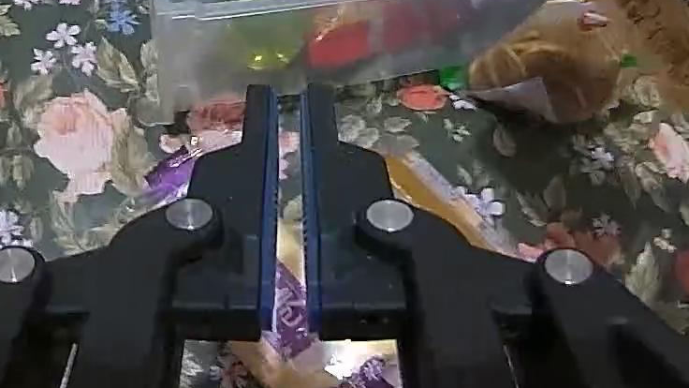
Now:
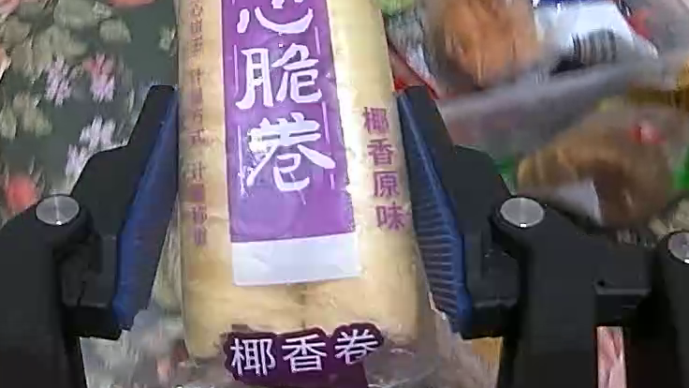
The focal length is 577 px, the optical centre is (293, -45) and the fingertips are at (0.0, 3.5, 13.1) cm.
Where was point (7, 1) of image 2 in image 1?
out of view
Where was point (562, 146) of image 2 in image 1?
[511, 44]
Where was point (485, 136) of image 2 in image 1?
[432, 31]
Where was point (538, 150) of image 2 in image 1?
[488, 49]
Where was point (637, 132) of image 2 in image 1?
[582, 21]
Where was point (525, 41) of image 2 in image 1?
out of view
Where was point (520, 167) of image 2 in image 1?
[470, 68]
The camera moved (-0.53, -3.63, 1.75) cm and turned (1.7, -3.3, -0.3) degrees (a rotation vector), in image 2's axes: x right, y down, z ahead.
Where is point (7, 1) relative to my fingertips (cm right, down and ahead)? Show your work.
Same point in image 1: out of view, so can't triangulate
Estimated depth ≈ 30.7 cm
Right of the camera ≈ -16.8 cm
Down from the camera ≈ 2.7 cm
From the fingertips = (right, down, depth) - fingertips = (-16.8, 2.7, 30.7) - (0.0, 3.5, 13.1) = (-16.8, -0.8, 17.6) cm
If I closed now, would that point be between the fingertips? no
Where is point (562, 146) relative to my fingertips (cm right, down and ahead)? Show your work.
Same point in image 1: (511, 44)
Lens distortion: too large to triangulate
Estimated depth ≈ 22.2 cm
Right of the camera ≈ 11.7 cm
Down from the camera ≈ 8.4 cm
From the fingertips = (right, down, depth) - fingertips = (11.7, 8.4, 22.2) - (0.0, 3.5, 13.1) = (11.7, 4.9, 9.1) cm
If I closed now, would that point be between the fingertips? no
